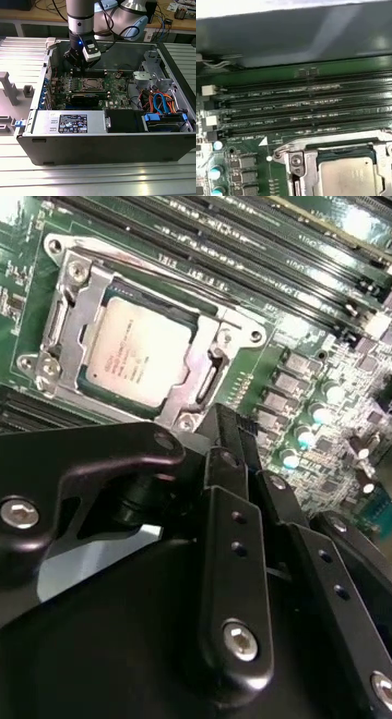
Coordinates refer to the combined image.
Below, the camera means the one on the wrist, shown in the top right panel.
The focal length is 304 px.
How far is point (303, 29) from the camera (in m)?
0.140
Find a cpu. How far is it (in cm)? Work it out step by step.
Location: (347, 187)
Opposite edges: (321, 193), (375, 184)
Size in pixels = sqrt((375 - 321)**2 + (193 - 184)**2) = 55 px
Actual size ~ 3.9 cm
Depth = focal length * actual size / size in pixels = 304 * 3.9 / 55 = 21.6 cm
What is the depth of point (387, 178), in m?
0.212
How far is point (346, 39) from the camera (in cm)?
16.1
